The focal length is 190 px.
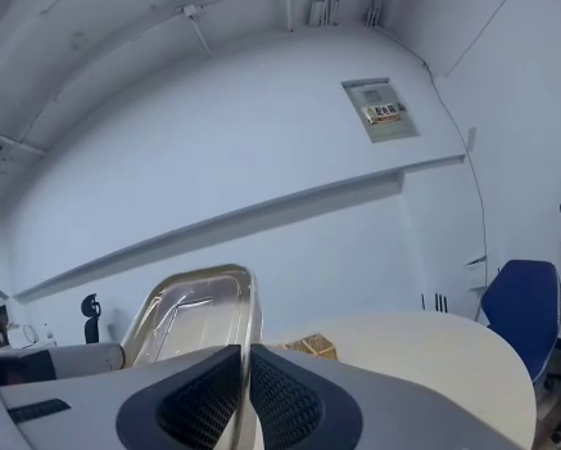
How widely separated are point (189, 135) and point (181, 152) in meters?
0.137

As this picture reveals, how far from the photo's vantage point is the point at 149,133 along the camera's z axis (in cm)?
126.4

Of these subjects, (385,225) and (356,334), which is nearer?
(356,334)

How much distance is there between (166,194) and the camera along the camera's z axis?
3.912 feet

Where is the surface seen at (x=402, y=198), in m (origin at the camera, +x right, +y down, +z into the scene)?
(0.861, -0.195, 1.287)

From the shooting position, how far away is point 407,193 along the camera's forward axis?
4.076 feet

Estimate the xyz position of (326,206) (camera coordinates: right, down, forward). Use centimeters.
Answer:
(30.8, -12.5, 129.7)

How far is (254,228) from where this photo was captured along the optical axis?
1292 millimetres

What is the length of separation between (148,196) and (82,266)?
3.362 ft

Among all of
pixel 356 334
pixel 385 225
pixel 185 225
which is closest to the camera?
pixel 356 334

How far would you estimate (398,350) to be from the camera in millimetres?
490

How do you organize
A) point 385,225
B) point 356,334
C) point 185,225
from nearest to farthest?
point 356,334 → point 185,225 → point 385,225

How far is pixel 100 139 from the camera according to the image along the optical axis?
4.231ft

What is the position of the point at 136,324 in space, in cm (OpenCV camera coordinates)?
(-11.6, 8.0, 12.0)

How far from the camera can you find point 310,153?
1.199 metres

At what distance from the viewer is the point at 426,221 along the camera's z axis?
1.187 meters

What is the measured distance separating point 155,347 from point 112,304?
1.863 m

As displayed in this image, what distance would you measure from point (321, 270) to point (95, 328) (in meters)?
1.719

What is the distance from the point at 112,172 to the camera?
123.7 cm

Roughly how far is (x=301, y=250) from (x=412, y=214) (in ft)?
2.666

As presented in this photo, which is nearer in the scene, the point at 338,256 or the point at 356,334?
the point at 356,334

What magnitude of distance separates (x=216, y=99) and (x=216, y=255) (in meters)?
1.147
